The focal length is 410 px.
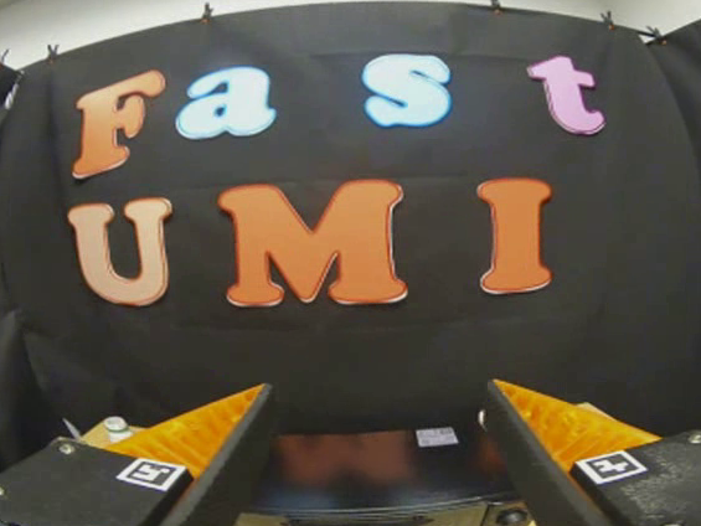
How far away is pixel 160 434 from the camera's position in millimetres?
104

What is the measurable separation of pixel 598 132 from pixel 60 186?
1.527 m

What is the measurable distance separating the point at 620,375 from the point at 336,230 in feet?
2.953

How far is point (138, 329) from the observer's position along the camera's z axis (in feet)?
3.086

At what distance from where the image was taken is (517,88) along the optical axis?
0.887m

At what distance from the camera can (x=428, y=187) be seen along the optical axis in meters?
0.897

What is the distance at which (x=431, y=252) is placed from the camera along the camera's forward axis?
0.904m

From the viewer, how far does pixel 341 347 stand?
3.020ft

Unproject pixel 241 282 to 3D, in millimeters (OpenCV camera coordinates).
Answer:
(-253, 52, 915)

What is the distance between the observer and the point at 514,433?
109 mm

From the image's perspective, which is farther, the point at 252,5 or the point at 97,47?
the point at 252,5

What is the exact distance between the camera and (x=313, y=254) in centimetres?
90.8

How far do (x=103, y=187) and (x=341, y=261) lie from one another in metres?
0.677

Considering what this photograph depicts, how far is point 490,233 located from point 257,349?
2.066 feet

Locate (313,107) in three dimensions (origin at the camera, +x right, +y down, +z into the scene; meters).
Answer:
(-0.093, -0.422, 0.897)

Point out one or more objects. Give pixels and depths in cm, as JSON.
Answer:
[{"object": "toaster oven", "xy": [375, 496], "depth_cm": 42.2}]
